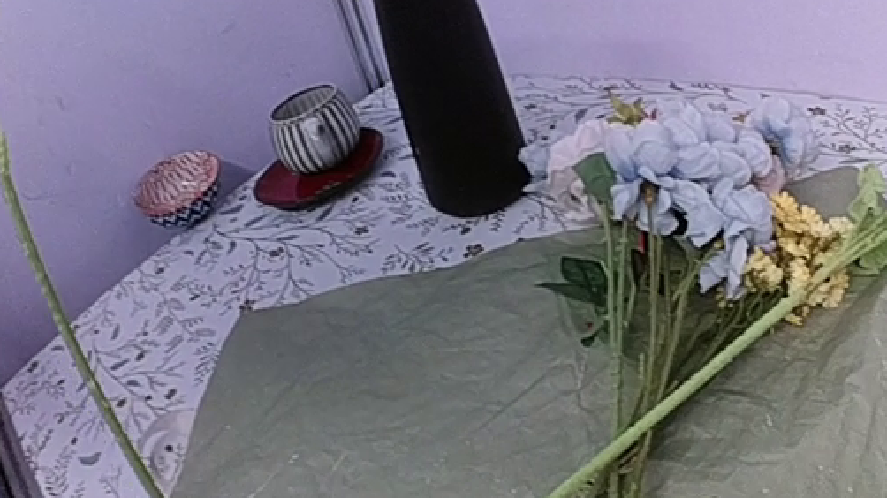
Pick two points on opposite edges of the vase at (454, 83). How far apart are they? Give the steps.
Actual span ≈ 8.6 cm
Opposite edges: (397, 101), (500, 70)
Span in pixels = √((500 − 397)² + (101 − 70)²) = 108 px
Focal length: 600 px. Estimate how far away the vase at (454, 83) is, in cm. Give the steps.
Distance from the camera = focal length × actual span / span in pixels = 600 × 8.6 / 108 = 47.8 cm
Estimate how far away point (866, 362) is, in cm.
27.5
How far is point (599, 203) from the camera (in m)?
0.408
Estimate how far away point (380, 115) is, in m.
0.760
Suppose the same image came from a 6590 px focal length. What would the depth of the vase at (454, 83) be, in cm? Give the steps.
Distance from the camera = focal length × actual span / span in pixels = 6590 × 8.6 / 108 = 524.8 cm
